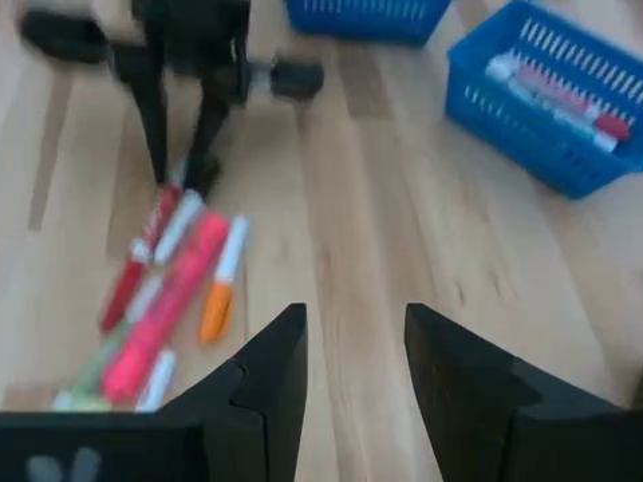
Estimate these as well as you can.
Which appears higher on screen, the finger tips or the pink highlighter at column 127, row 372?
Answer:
The finger tips.
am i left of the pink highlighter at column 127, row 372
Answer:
No.
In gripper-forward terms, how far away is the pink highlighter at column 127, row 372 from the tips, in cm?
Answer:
9.5 centimetres.
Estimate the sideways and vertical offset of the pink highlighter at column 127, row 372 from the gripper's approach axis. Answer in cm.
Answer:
Left by 11.0 centimetres; down by 8.9 centimetres.
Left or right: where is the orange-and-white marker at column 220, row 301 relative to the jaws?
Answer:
Left.
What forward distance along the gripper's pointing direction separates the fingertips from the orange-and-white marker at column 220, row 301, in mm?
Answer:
133 millimetres.
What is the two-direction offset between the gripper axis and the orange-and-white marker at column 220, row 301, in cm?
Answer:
Left by 6.7 centimetres; down by 6.7 centimetres.
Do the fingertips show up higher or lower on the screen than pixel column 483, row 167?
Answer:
Lower.
